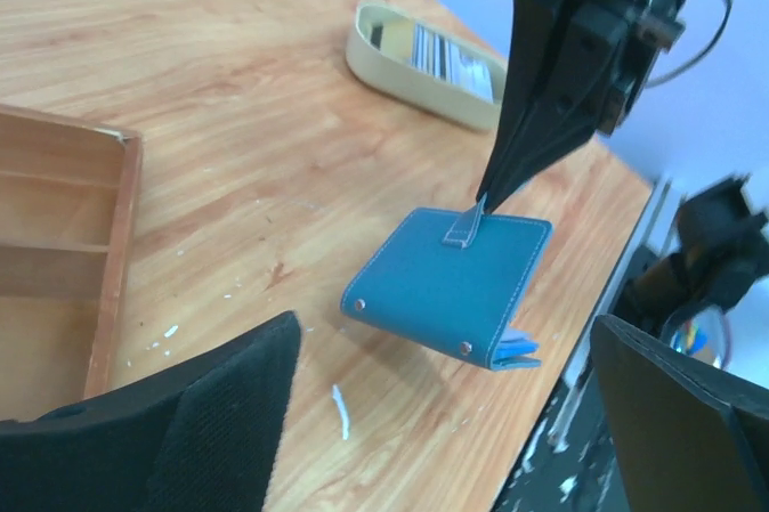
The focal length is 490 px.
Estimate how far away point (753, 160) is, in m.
0.671
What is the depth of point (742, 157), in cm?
67.8
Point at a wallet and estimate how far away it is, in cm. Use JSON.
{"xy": [437, 291], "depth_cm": 26.4}
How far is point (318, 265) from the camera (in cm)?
34.9
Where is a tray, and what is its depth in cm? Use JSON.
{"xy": [48, 167], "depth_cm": 28.1}
